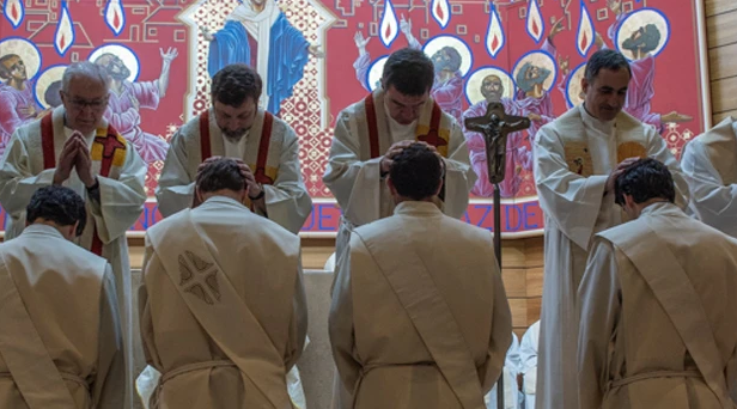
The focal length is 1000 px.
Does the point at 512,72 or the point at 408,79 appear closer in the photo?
the point at 408,79

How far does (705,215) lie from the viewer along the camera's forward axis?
560 centimetres

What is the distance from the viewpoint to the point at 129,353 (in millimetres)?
5119

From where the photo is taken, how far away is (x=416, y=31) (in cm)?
1062

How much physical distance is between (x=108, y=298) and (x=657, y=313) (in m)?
2.19

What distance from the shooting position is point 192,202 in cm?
515

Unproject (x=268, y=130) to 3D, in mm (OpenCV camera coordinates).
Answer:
(-541, -398, 5419)

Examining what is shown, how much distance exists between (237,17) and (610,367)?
7.39 meters

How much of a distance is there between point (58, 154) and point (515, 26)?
6.30m

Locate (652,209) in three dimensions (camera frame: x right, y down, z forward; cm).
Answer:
(118, 2, 420)

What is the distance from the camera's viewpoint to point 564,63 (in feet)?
33.1

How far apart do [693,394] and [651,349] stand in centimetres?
24

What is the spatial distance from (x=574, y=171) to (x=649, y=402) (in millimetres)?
1852

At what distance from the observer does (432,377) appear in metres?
3.85

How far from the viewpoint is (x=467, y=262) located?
396 centimetres

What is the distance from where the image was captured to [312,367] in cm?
580

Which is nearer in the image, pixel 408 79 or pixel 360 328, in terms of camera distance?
pixel 360 328

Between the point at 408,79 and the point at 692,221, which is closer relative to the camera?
the point at 692,221

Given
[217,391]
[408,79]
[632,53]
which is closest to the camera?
[217,391]

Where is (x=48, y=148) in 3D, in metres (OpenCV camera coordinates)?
(-1.75, -0.30, 5.44)

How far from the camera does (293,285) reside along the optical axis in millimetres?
3997

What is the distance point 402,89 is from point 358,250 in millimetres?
1305

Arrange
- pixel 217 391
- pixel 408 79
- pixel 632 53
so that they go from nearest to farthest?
pixel 217 391
pixel 408 79
pixel 632 53
